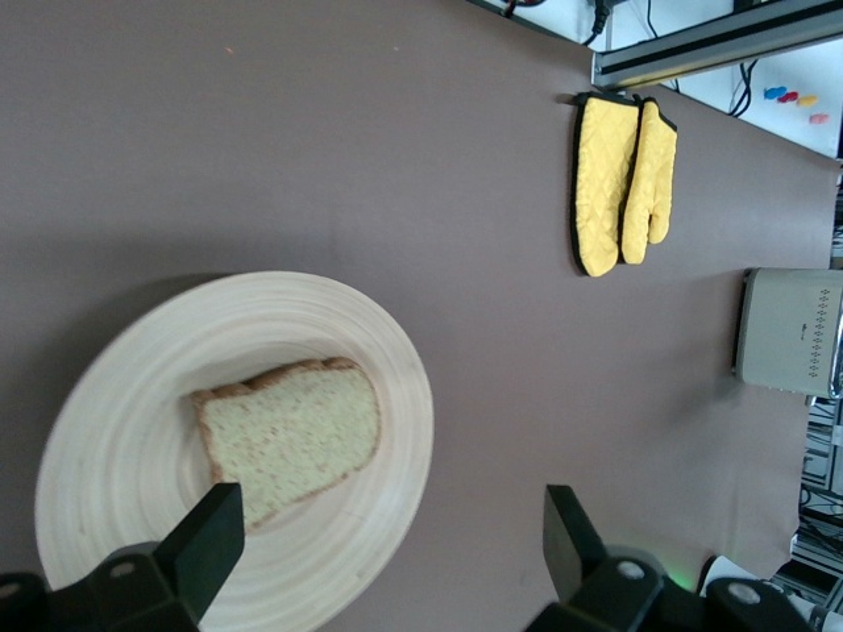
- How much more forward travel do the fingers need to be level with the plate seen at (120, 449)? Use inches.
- 6.5 in
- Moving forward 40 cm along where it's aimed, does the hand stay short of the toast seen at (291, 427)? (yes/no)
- no
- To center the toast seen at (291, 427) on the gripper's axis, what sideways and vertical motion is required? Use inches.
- 3.8 in left, 1.6 in down
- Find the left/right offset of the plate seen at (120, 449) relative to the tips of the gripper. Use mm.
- 190 mm left
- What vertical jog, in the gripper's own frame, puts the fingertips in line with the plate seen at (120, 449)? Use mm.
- 36 mm down
